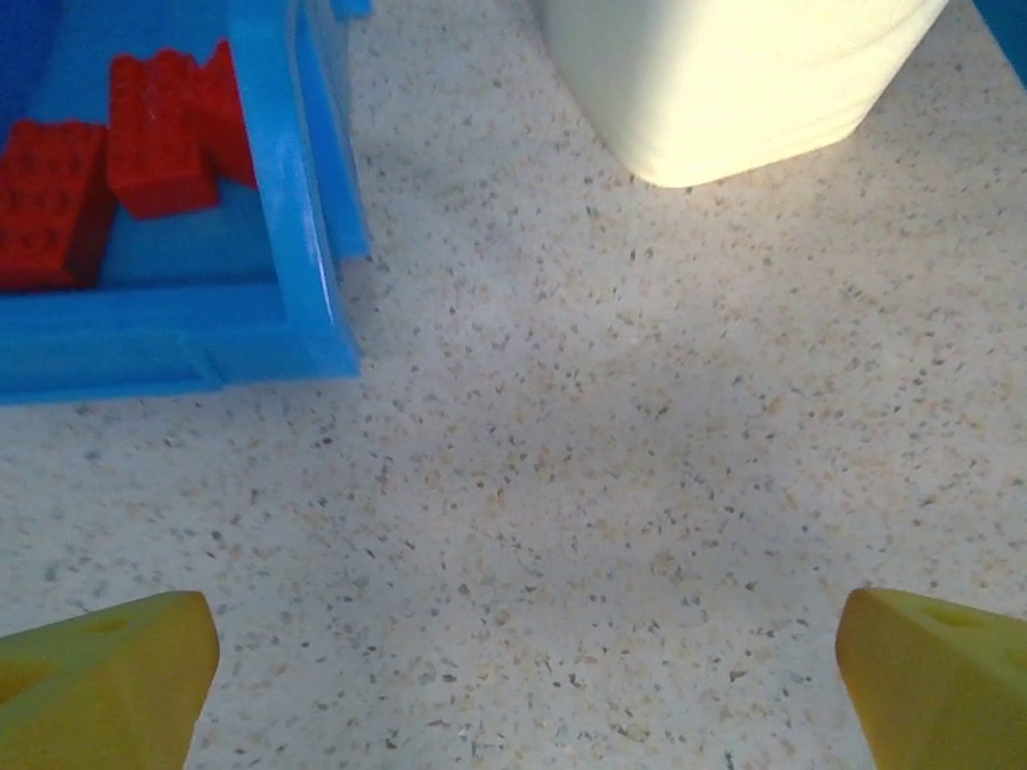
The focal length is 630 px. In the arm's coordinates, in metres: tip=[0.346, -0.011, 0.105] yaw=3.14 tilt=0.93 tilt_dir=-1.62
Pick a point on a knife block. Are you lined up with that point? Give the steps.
Knife block: pixel (738, 81)
Where the gripper would land if lowered vertically: (507, 664)
Offset right in the picture ≈ 0.078 m
Offset up in the picture ≈ 0.178 m
Picture right, in the arm's axes = (cos(yaw), sin(yaw)) = (cos(3.14), sin(3.14)) = (-1.000, 0.002)
Picture up, in the arm's axes = (-sin(yaw), cos(yaw)) = (-0.002, -1.000)
Move = offset right × picture right + offset up × picture up = 0.078 × (-1.000, 0.002) + 0.178 × (-0.002, -1.000) = (-0.078, -0.178) m
New position = tip + move = (0.346, -0.011) + (-0.078, -0.178) = (0.268, -0.189) m
Distance to move = √((-0.078)² + (-0.178)²) = 0.194 m
Lined up (within 0.02 m)? 0.194 ≥ 0.02, so no
